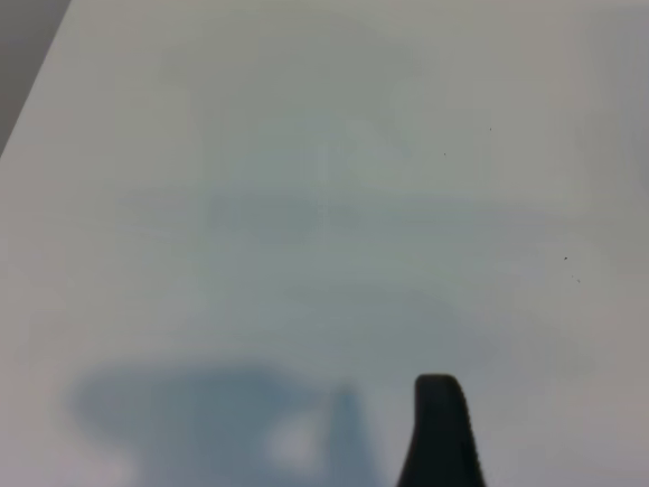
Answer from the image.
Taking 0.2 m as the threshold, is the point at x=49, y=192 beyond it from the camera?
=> Yep.
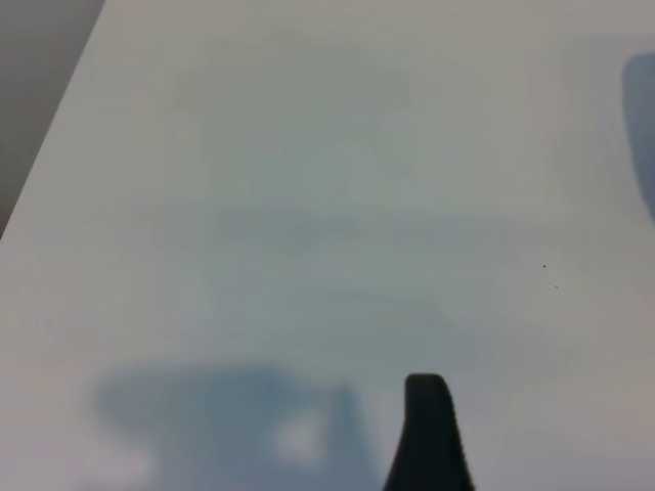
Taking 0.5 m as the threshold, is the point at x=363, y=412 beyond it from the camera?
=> Nope.
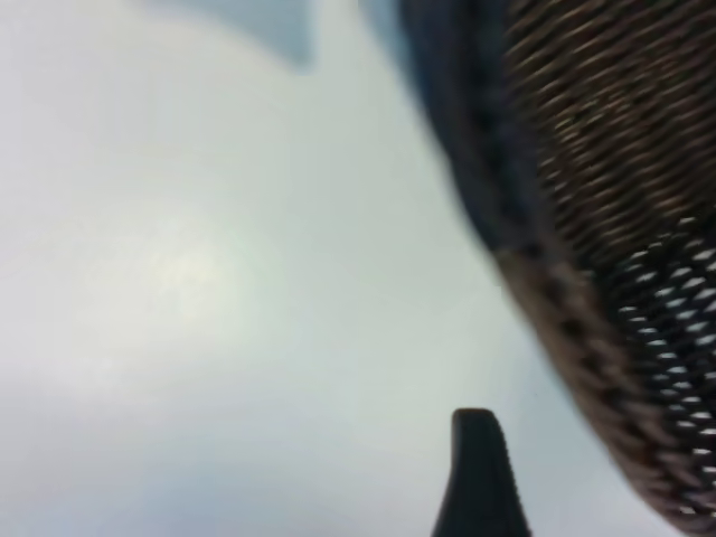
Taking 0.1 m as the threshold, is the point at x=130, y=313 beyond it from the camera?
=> Yep.
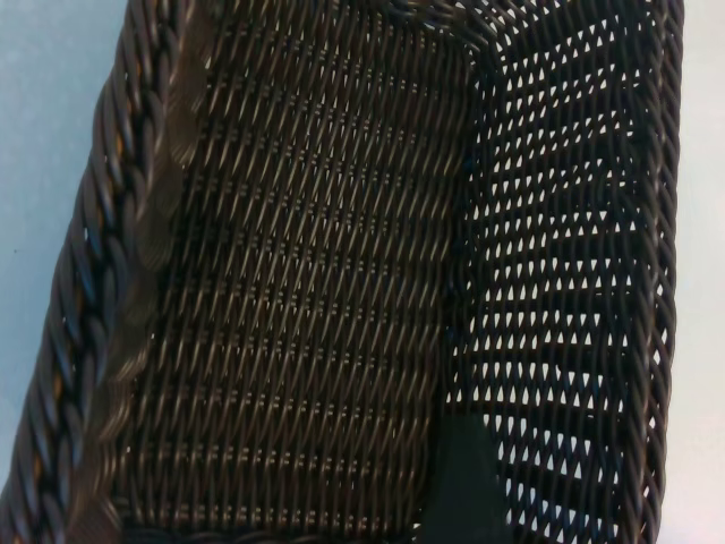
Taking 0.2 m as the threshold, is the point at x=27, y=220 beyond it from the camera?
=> Yep.
